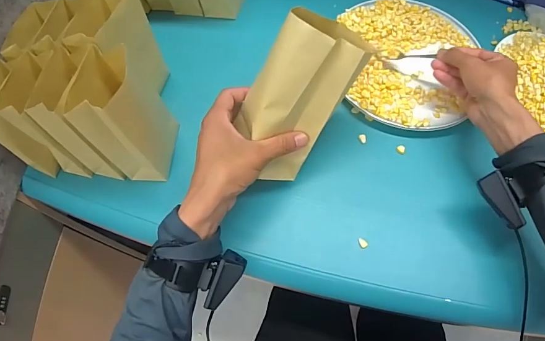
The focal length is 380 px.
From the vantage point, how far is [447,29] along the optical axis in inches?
21.07

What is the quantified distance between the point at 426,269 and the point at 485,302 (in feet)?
0.300

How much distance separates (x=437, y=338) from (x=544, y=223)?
368 mm

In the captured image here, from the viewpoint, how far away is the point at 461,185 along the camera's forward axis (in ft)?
1.489

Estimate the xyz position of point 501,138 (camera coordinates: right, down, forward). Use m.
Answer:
(0.249, -0.037, 0.363)

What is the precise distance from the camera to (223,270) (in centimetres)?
39.9

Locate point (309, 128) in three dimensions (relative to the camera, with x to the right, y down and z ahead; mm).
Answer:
(41, -47, 424)

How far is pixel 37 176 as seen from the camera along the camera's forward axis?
1.747ft

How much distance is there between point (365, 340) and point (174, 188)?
17.40 inches

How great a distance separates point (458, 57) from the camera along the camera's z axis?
0.416 metres

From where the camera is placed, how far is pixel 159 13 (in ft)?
2.057

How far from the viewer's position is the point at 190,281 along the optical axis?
0.387 metres

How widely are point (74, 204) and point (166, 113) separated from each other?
21.0 centimetres

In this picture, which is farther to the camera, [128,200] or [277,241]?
[128,200]

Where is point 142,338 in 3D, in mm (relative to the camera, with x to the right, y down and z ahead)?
(-144, 176, 363)

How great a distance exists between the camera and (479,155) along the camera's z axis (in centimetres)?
47.2

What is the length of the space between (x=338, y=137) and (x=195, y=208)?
0.221m

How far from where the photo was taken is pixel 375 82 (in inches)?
19.72

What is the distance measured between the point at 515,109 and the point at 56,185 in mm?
637
